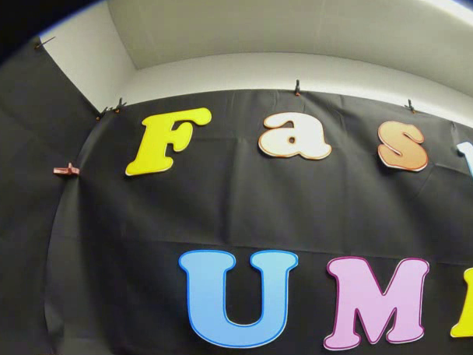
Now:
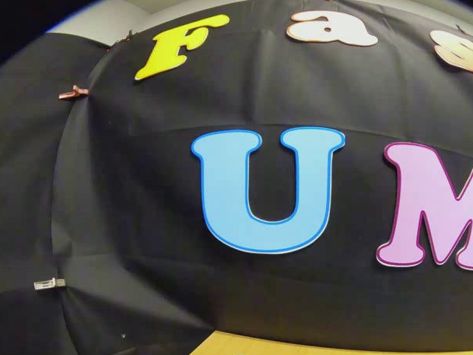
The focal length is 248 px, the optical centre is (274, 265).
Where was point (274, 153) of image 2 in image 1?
[245, 272]
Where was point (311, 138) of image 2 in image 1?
[273, 261]
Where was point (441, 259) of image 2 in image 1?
[374, 340]
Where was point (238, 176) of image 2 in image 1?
[217, 289]
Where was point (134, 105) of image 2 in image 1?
[125, 203]
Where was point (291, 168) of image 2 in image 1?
[258, 285]
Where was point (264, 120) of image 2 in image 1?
[238, 242]
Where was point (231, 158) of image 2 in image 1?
[212, 275]
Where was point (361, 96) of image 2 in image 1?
[311, 220]
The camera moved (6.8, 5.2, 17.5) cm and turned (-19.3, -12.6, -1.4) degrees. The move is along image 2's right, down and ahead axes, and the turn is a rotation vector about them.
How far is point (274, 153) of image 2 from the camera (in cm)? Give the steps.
In image 1: (245, 272)
Lens distortion: too large to triangulate
Depth ≈ 46.4 cm
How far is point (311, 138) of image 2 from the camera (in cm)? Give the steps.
In image 1: (273, 261)
Lens distortion: too large to triangulate
Depth ≈ 43.8 cm
